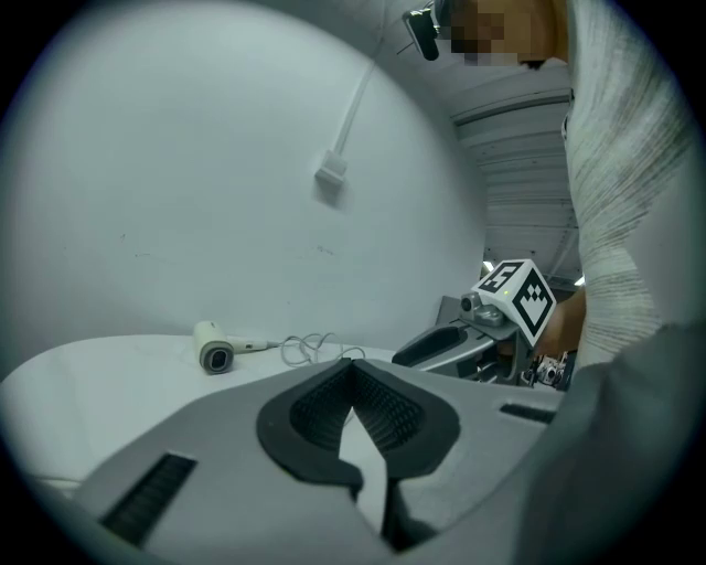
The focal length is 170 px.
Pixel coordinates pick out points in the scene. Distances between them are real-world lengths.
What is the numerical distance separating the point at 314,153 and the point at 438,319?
127.2 centimetres

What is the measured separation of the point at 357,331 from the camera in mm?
688

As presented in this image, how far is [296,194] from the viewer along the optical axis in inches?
17.75

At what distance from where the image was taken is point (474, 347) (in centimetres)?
13.2

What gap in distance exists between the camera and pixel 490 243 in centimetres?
325.2

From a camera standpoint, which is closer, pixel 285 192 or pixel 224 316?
pixel 224 316

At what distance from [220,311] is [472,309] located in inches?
21.37

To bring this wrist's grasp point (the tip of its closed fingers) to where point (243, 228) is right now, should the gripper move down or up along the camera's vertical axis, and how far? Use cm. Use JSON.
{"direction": "up", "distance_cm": 19.1}

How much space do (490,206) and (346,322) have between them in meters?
3.316

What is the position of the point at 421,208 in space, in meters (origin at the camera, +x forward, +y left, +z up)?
(0.843, -0.383, 0.404)

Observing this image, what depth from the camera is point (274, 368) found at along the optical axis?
1.137 ft

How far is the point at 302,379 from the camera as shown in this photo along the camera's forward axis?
0.258 ft

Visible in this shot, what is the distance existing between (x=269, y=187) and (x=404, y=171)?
64.0 cm

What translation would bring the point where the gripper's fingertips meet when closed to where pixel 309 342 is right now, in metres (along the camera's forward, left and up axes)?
(0.427, 0.156, -0.158)

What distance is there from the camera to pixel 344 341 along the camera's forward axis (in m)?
0.649

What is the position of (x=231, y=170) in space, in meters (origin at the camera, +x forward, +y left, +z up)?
(0.334, 0.322, 0.292)

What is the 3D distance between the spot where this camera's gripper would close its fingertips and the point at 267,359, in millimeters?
375

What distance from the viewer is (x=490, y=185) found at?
1851mm

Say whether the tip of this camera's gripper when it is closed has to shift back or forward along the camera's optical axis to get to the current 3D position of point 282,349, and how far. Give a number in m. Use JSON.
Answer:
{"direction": "forward", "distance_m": 0.324}

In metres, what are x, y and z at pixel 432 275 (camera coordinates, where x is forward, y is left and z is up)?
(1.028, -0.524, 0.035)

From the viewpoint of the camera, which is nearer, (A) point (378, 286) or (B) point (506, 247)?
(A) point (378, 286)

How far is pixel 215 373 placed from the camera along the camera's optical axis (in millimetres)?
248

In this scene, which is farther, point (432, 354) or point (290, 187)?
point (290, 187)

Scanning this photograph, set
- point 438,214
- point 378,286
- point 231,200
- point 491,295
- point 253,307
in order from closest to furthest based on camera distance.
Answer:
1. point 491,295
2. point 231,200
3. point 253,307
4. point 378,286
5. point 438,214

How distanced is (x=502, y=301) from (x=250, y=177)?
572mm

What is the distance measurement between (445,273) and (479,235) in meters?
1.094

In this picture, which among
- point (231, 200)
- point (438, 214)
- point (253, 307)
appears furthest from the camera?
point (438, 214)
